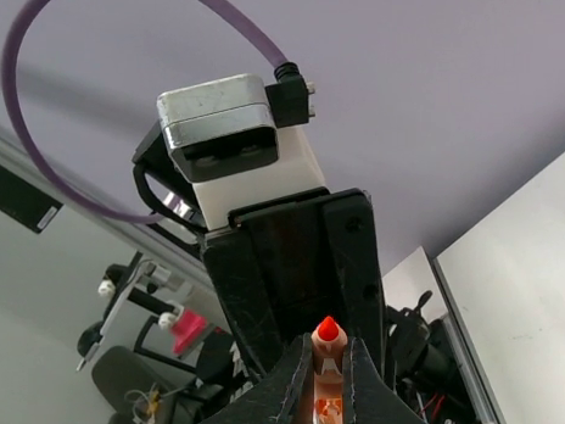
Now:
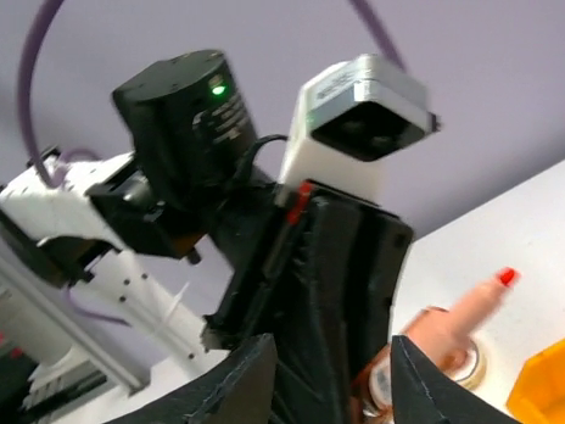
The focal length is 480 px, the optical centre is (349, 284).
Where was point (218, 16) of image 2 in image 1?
out of view
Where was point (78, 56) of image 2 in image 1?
[187, 56]
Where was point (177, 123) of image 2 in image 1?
moved
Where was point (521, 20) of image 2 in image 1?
out of view
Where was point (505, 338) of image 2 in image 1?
out of view
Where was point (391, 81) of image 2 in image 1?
moved
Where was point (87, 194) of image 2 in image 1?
hidden
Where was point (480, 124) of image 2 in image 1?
out of view
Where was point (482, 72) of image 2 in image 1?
out of view
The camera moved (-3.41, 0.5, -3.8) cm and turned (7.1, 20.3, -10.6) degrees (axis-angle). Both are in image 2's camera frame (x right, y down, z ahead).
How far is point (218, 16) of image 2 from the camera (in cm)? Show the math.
Match in image 1: out of view, so can't triangulate
Estimated depth ≈ 64.8 cm
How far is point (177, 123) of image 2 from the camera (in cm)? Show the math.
Match in image 1: it moved, so can't triangulate
Estimated depth ≈ 24.0 cm
